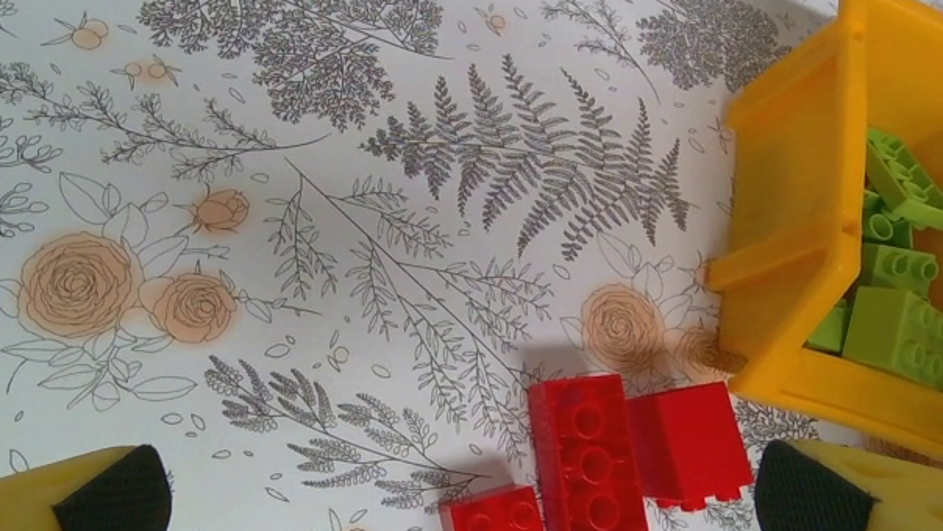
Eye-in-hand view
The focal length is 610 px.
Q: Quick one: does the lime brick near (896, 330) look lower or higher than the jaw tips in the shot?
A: The lime brick near (896, 330) is higher in the shot.
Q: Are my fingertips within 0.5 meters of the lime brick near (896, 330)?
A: yes
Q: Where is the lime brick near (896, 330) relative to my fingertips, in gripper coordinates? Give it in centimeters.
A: The hand-frame displacement from the fingertips to the lime brick near (896, 330) is 17.2 centimeters right, 5.9 centimeters down and 12.8 centimeters forward.
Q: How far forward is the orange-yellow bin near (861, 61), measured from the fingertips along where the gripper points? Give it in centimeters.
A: Around 17.9 centimeters to go.
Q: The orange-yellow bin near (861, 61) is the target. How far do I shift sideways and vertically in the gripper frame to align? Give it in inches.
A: The in-plane displacement from the gripper axis to the orange-yellow bin near (861, 61) amounts to 6.4 inches right and 1.4 inches up.
